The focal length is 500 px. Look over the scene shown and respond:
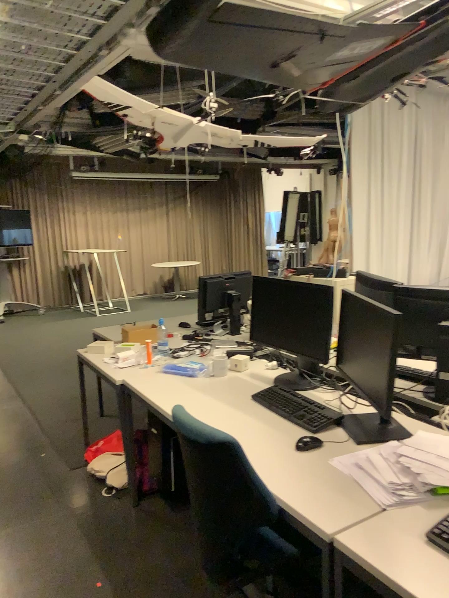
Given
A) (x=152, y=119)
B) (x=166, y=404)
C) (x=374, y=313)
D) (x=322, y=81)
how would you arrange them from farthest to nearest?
(x=152, y=119) > (x=166, y=404) > (x=374, y=313) > (x=322, y=81)

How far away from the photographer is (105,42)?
162cm

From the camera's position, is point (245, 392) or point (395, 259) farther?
point (395, 259)

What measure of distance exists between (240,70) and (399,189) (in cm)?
403

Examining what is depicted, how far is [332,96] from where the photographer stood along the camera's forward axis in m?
1.79

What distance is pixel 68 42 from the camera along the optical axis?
1.64 metres

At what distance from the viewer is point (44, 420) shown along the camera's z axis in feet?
13.1

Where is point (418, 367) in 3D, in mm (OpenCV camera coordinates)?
(895, 341, 2279)

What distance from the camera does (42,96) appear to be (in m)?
2.26

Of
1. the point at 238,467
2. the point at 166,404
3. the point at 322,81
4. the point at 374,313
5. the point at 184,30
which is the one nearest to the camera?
the point at 184,30

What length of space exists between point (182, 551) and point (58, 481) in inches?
42.6

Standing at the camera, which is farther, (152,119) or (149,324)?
(149,324)

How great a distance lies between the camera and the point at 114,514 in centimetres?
267

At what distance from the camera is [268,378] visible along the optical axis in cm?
254

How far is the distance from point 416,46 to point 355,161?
317cm

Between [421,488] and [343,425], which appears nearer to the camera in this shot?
[421,488]

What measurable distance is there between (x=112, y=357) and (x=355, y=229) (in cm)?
280

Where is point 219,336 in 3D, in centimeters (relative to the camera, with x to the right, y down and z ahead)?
(-3, 31, 350)

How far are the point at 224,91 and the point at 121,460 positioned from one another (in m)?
2.77

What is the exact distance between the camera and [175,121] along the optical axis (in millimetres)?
2906

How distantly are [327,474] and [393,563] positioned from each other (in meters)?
0.42

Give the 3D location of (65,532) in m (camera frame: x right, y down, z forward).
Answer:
(-0.80, 1.22, 2.52)

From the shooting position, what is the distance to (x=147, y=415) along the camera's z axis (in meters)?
2.56
